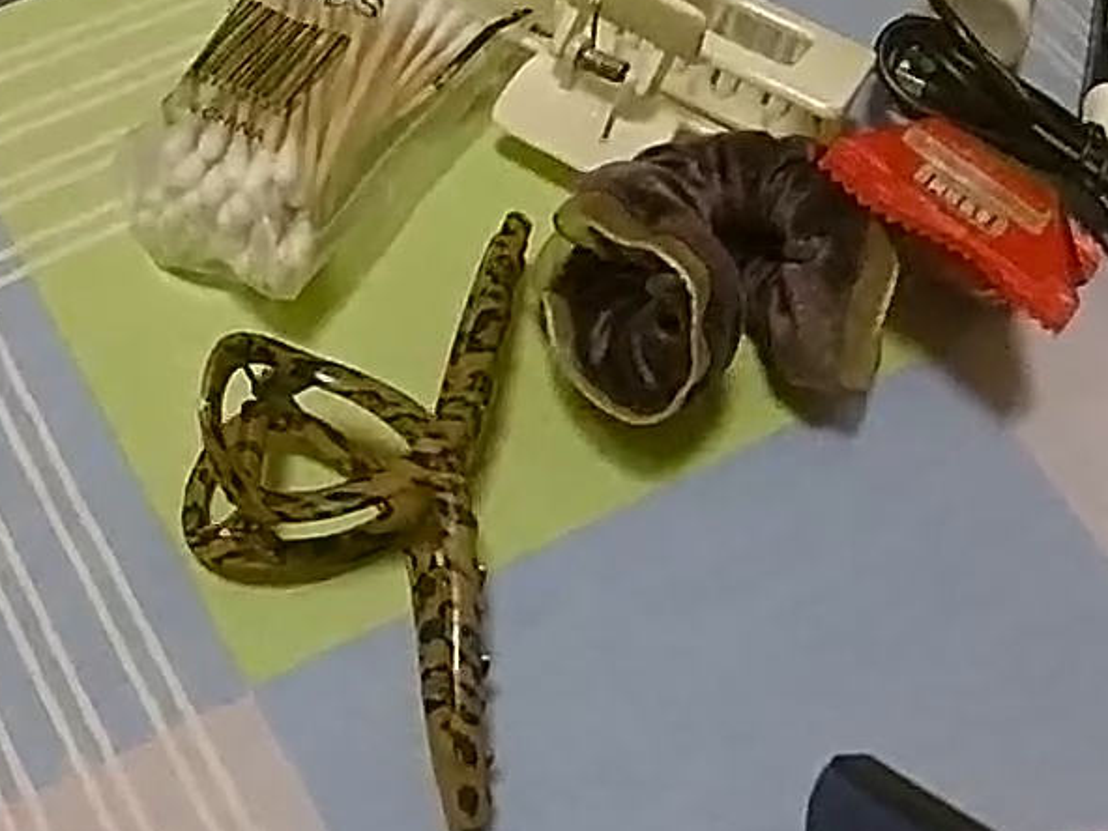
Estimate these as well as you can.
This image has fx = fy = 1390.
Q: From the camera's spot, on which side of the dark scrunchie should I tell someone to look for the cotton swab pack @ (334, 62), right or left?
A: Left.
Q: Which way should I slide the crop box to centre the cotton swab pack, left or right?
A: Left.
